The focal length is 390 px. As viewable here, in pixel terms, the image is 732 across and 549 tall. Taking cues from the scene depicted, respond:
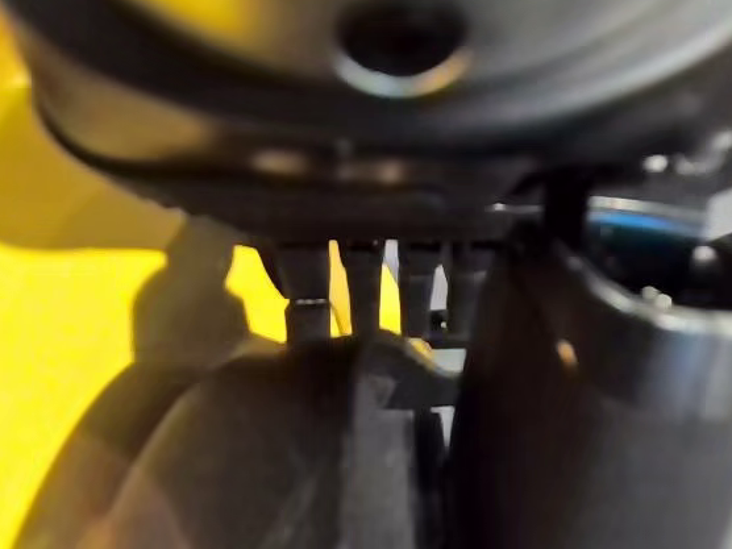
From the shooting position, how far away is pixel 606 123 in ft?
0.157

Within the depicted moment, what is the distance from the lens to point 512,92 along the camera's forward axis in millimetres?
46

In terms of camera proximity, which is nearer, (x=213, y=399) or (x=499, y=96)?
(x=499, y=96)

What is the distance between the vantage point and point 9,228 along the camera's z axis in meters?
0.080

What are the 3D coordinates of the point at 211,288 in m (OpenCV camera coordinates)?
(-0.045, 0.005, 0.118)

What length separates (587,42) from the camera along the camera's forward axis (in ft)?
0.144

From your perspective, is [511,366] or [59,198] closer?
[511,366]

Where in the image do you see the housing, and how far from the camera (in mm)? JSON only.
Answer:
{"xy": [250, 475], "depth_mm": 65}

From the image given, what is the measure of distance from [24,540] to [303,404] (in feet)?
0.206

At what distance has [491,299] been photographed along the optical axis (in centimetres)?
6.0

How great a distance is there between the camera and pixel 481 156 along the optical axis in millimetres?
52

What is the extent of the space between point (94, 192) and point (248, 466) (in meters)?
0.071

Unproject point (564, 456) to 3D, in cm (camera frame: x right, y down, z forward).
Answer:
(2.5, 2.3, 4.7)

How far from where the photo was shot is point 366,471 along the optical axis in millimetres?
63

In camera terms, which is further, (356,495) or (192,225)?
(192,225)

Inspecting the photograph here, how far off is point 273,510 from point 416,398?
33 mm

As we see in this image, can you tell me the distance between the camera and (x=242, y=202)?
0.067m
